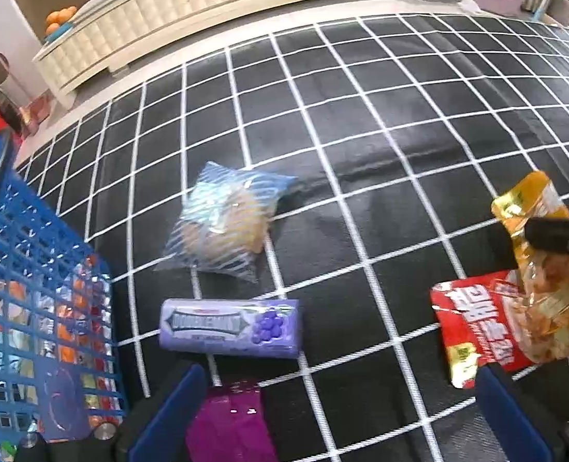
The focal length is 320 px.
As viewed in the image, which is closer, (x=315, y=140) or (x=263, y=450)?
(x=263, y=450)

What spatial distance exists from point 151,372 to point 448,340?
0.176m

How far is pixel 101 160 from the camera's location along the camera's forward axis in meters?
0.276

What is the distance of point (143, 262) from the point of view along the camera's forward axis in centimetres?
20.9

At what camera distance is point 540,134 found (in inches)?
7.70

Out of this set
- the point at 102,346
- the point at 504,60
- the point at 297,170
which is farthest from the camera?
the point at 504,60

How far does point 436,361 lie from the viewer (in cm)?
14.3

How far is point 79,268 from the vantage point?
0.173m

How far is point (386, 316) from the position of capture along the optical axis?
160 millimetres

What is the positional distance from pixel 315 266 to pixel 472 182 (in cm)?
12.1

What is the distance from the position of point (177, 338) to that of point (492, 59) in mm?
376

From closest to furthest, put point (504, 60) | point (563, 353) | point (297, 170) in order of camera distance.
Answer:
1. point (563, 353)
2. point (297, 170)
3. point (504, 60)

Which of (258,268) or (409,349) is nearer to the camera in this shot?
(409,349)

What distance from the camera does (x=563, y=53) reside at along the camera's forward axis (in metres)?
0.251

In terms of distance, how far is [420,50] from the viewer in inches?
10.43

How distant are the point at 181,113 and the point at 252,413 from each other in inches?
10.10

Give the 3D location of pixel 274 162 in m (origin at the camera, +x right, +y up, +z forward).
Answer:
(-0.008, 0.048, 0.222)

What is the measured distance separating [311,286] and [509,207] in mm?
128

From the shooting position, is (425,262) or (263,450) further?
(425,262)

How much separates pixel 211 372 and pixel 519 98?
335mm

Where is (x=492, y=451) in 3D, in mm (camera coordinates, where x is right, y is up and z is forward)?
(107, -116, 111)

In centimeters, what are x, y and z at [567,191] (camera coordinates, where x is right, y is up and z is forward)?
(20.9, 3.9, 16.8)

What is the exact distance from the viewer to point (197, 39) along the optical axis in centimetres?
124.1
